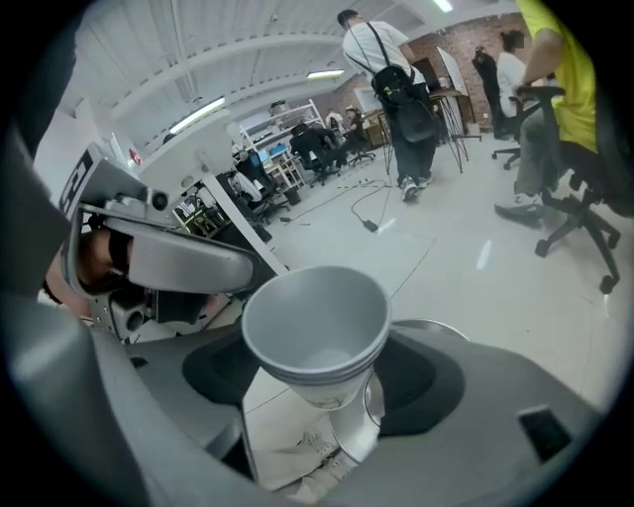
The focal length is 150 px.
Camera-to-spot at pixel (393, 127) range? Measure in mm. 802 millimeters
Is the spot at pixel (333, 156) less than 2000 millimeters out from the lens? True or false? false
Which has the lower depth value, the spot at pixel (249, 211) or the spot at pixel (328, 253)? the spot at pixel (328, 253)
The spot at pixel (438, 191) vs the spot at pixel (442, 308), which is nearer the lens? the spot at pixel (442, 308)
